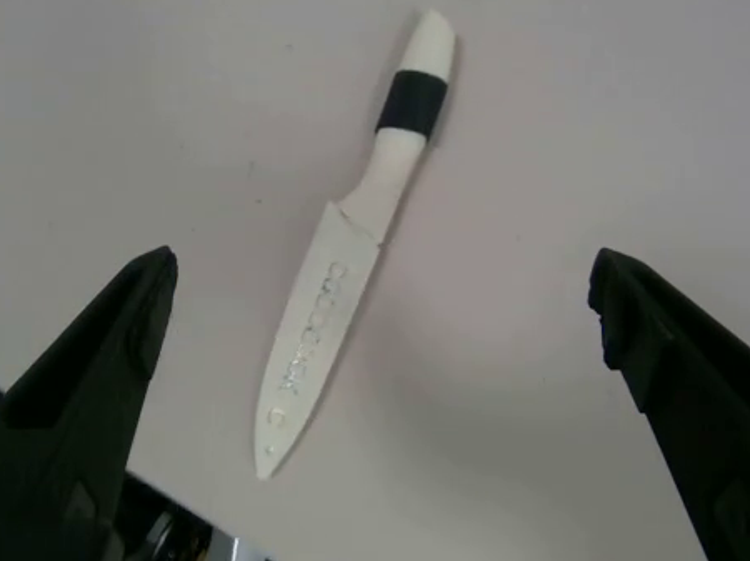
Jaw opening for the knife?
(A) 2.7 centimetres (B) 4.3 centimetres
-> (A)
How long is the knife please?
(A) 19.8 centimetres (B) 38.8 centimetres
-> (A)
